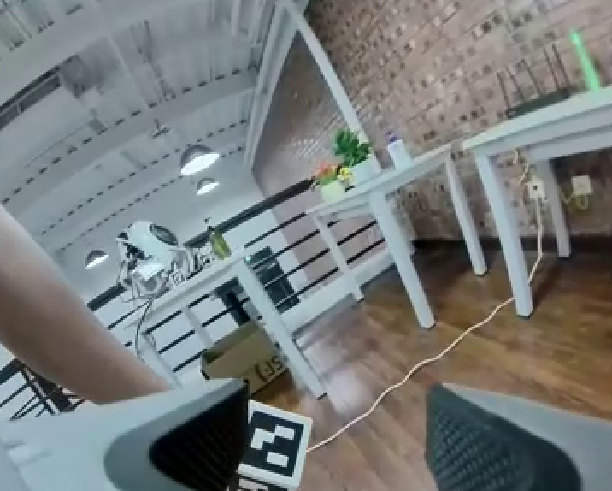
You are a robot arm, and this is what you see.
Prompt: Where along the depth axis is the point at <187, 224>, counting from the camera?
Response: 5.39 m

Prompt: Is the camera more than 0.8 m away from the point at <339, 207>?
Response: yes

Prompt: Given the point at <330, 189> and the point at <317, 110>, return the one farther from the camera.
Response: the point at <317, 110>

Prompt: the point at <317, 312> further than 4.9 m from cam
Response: no

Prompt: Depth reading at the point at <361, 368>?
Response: 1.14 m

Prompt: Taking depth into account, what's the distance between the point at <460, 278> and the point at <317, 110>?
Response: 2.12 m

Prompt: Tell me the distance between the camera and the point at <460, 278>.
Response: 1.37 m

